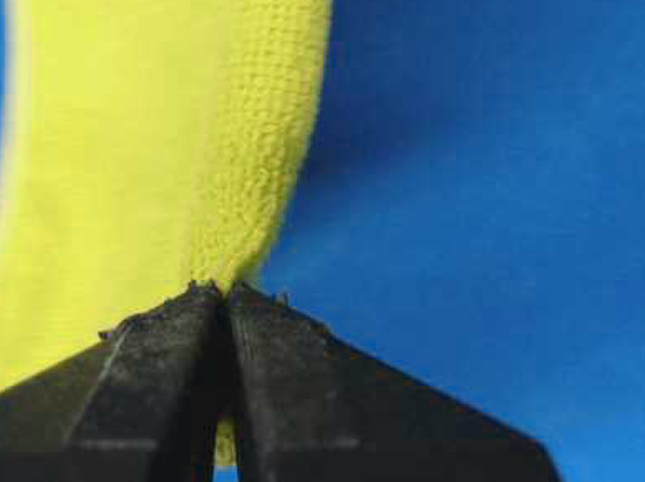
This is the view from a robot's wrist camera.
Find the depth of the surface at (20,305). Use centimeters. 29.1 centimeters.
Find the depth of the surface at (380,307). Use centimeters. 30.8 centimeters.
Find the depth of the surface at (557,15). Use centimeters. 32.0 centimeters.
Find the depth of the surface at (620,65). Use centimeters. 31.7 centimeters.
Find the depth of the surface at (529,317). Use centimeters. 30.6 centimeters.
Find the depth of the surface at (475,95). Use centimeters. 31.7 centimeters.
